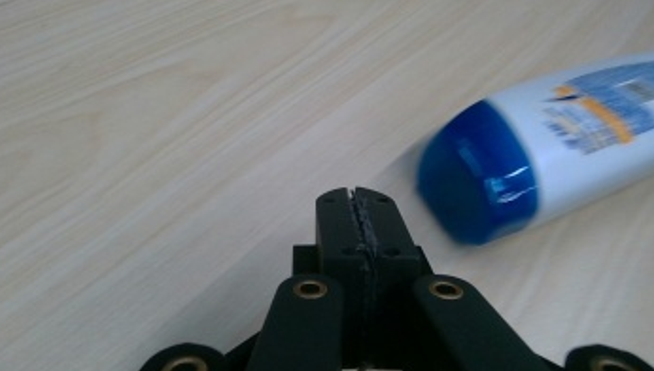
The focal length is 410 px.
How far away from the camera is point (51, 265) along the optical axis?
13.2 cm

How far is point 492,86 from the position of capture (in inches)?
8.68

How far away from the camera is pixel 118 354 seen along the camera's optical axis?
0.121m

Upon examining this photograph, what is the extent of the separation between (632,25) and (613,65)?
12.5 cm

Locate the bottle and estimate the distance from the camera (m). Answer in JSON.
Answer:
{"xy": [567, 142], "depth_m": 0.150}

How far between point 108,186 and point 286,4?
0.144 meters

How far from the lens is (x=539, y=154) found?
0.475 feet

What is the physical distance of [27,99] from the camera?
169 millimetres

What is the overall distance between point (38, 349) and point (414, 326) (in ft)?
0.380

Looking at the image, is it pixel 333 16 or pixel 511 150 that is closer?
pixel 511 150

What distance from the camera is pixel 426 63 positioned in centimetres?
22.2

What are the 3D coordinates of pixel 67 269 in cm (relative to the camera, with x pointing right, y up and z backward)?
(-8.7, -2.8, -13.3)

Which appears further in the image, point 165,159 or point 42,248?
point 165,159

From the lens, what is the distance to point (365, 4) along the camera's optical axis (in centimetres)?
24.5

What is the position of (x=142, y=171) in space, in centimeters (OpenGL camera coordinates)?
(-7.2, 0.6, -15.8)

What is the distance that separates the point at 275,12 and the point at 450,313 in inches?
8.09

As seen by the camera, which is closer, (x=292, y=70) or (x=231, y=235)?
(x=231, y=235)

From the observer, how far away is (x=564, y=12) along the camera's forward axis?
27.6 centimetres
